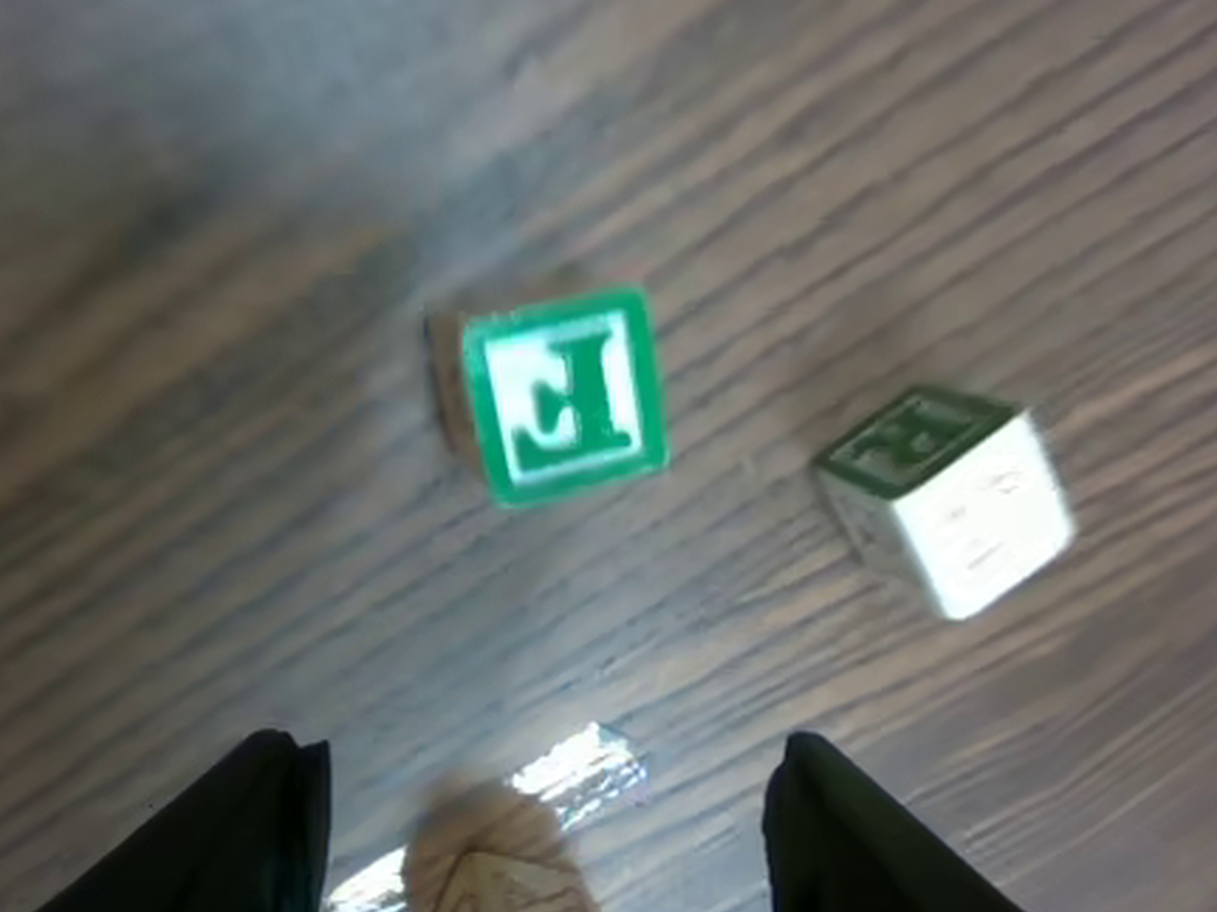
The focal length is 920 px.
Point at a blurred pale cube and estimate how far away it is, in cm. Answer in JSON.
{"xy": [501, 893], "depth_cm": 18.4}
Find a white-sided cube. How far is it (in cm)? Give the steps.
Location: (944, 492)
Endpoints: (888, 405), (1014, 585)
Apparent size = √((1014 − 888)² + (585 − 405)²) = 220 px
Real size ≈ 4.2 cm
Depth = focal length × real size / apparent size = 920 × 4.2 / 220 = 17.6 cm
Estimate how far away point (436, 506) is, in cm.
17.4
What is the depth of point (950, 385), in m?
0.195
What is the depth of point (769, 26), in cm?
16.6
